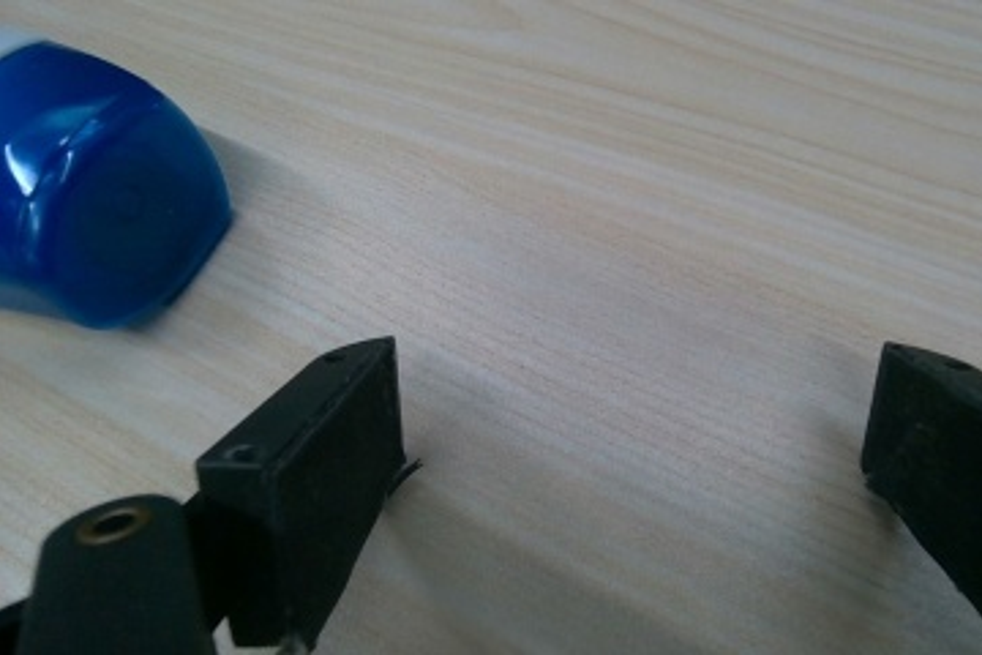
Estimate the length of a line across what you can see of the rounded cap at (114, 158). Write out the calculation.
Physical span ≈ 4.7 cm
Edges: (114, 64), (114, 326)
Span in pixels = 326 - 64 = 262 px
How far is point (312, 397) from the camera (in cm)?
7.0
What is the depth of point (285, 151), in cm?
13.7
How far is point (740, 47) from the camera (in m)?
0.156
